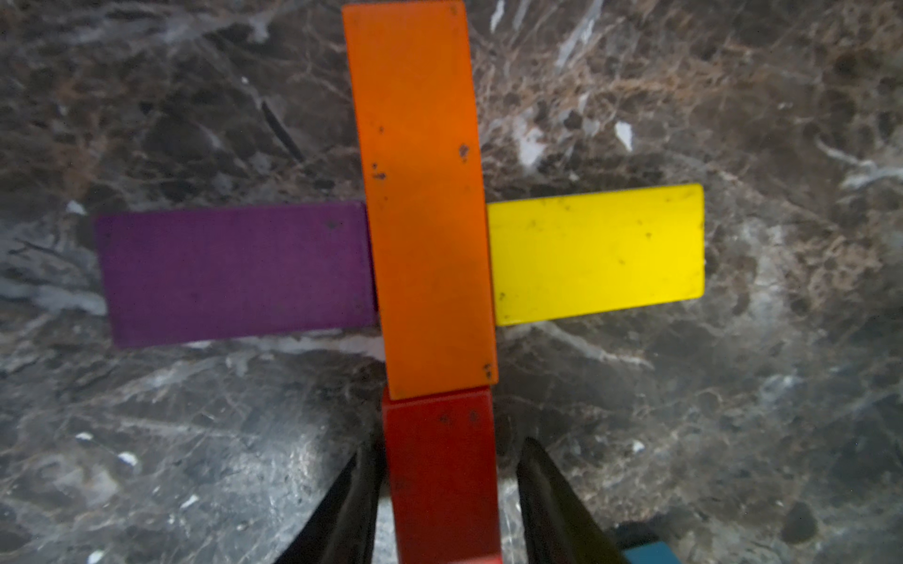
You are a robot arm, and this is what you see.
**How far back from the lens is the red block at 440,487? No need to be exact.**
8 cm

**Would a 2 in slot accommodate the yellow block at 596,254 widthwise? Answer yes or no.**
yes

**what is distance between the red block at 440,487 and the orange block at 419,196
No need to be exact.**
7 cm

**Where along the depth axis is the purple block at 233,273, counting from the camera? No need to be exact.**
7 cm

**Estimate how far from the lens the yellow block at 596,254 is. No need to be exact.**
8 cm

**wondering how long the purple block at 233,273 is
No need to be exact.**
6 cm

